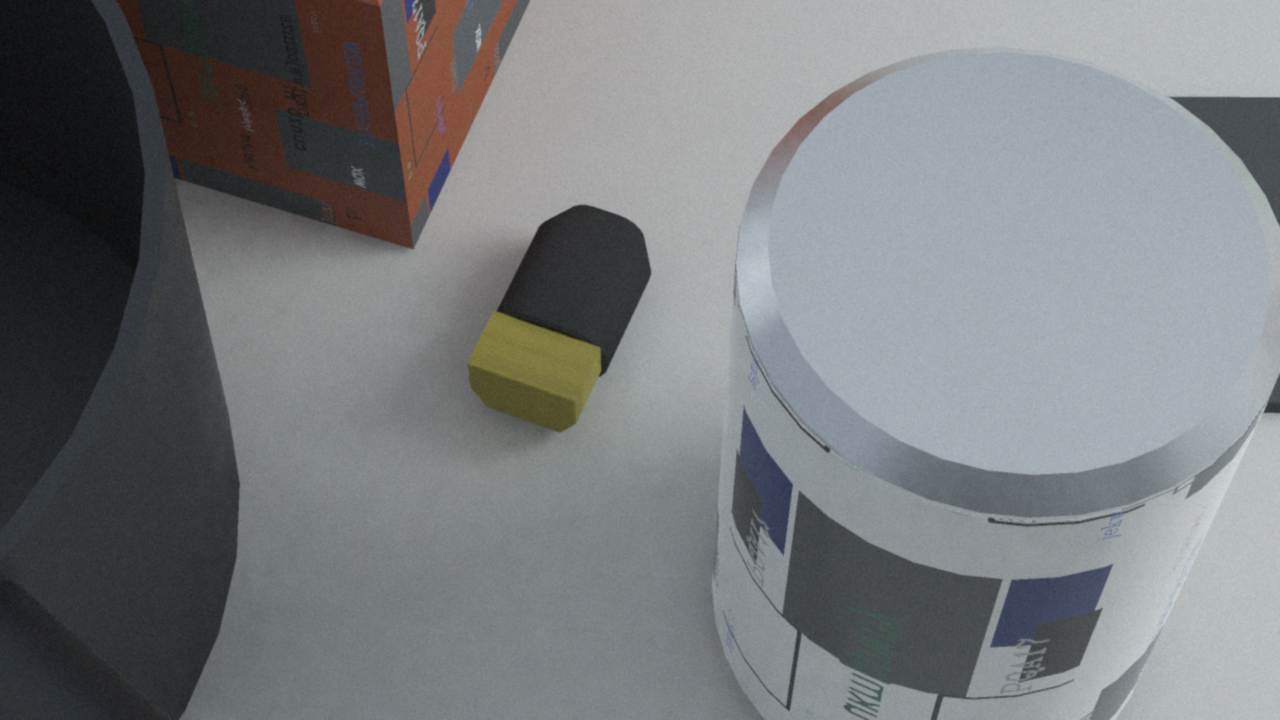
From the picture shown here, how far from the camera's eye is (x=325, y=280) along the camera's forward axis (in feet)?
1.469

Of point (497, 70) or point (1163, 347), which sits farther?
point (497, 70)

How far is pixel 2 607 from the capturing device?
312 mm

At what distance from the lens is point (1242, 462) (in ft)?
1.410

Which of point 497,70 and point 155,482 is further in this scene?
point 497,70

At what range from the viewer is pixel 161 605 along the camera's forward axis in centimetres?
37.5

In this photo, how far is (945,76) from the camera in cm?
33.5

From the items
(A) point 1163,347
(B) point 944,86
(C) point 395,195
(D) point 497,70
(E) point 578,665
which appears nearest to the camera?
(A) point 1163,347

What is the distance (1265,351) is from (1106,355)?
21mm

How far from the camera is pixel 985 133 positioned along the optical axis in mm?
330

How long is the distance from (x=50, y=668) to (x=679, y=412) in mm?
156

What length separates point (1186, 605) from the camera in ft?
1.364

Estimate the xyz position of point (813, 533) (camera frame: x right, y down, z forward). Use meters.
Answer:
(0.024, 0.024, 0.333)

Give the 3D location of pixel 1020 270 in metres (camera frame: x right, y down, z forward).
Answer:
(0.050, -0.012, 0.319)

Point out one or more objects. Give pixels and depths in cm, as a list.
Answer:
- can (983, 389): 31.0 cm

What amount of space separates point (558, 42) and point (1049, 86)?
161 millimetres

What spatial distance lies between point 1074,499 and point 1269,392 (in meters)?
0.031

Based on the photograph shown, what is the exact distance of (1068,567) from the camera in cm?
31.9
